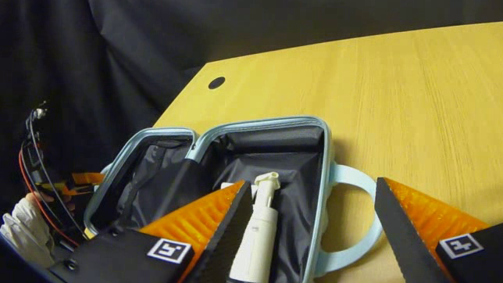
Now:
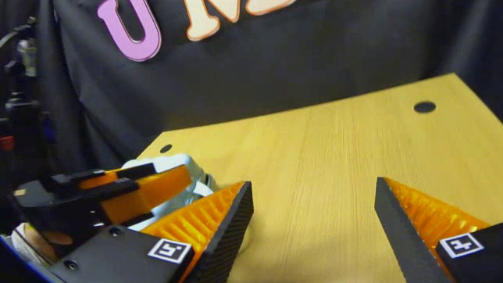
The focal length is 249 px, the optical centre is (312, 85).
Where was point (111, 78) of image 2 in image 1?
[143, 2]
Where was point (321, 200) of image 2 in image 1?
[483, 143]
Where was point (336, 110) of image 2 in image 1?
[447, 40]
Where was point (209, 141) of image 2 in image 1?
[279, 69]
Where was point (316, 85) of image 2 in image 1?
[422, 9]
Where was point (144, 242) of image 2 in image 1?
on the gripper
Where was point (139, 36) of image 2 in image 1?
out of view
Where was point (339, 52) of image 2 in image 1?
out of view
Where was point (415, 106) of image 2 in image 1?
out of view
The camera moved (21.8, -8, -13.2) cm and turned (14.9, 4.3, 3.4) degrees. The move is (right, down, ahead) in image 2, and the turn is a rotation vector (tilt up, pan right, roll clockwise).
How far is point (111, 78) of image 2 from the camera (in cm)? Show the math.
In image 1: (143, 2)
Lens distortion: too large to triangulate
Depth ~ 80.3 cm
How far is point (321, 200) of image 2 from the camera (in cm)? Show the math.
In image 1: (483, 143)
Lens distortion: too large to triangulate
Depth ~ 41.0 cm
